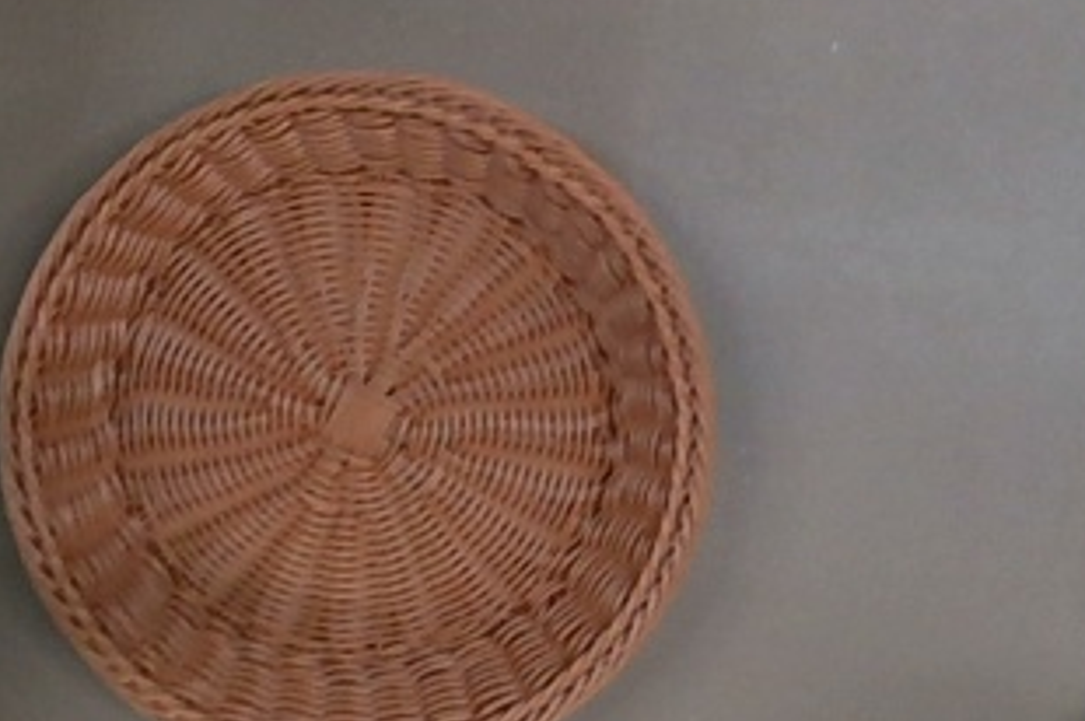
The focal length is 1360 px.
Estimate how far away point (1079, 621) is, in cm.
62.3
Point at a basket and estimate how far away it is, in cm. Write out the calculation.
Position in the image: (362, 397)
Edges: (1, 428), (708, 428)
Apparent size = 708 - 1 = 707 px
True size ~ 29.2 cm
Distance from the camera = focal length * true size / apparent size = 1360 * 29.2 / 707 = 56.2 cm
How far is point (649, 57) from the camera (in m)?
0.603
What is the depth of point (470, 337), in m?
0.590
